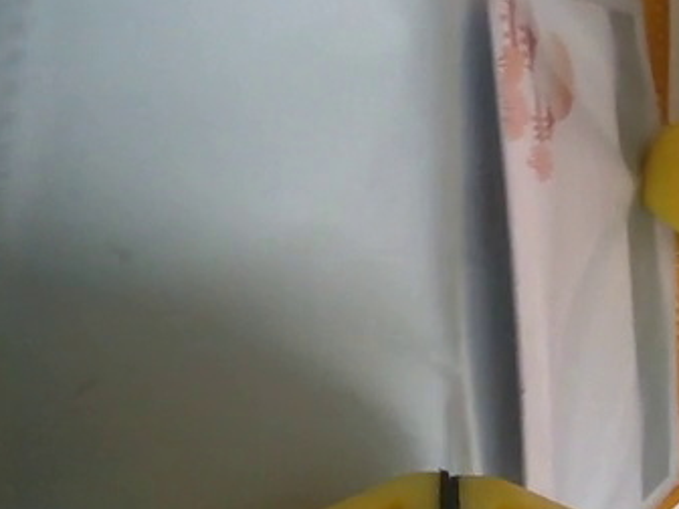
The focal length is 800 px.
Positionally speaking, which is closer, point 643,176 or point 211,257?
point 211,257

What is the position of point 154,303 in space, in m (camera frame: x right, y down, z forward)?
(-0.018, 0.005, 0.080)

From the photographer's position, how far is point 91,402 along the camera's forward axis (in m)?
0.078

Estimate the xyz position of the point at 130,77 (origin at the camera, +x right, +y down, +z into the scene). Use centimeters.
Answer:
(-1.9, -1.7, 7.7)

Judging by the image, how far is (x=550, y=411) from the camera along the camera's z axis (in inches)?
4.49

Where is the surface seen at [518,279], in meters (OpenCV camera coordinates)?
(0.024, 0.003, 0.108)

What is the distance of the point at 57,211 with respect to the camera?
74 millimetres

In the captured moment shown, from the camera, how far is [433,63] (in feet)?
0.326

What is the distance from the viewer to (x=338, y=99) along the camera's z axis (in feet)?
0.300

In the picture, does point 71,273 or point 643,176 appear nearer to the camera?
point 71,273

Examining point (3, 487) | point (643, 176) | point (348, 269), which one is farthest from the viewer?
point (643, 176)

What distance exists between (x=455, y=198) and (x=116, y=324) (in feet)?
0.154

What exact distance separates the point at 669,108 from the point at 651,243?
3.6cm

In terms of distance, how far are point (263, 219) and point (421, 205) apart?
0.022m

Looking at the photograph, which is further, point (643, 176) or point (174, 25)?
point (643, 176)

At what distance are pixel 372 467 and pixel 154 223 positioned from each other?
4.1 cm

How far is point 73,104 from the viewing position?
74 mm

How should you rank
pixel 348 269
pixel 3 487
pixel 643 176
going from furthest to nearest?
pixel 643 176, pixel 348 269, pixel 3 487

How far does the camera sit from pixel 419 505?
8.3 centimetres

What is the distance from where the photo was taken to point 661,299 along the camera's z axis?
15.0 centimetres

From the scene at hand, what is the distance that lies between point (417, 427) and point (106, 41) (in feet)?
0.193

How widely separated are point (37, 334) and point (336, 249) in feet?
0.108

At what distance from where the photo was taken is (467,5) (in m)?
0.107
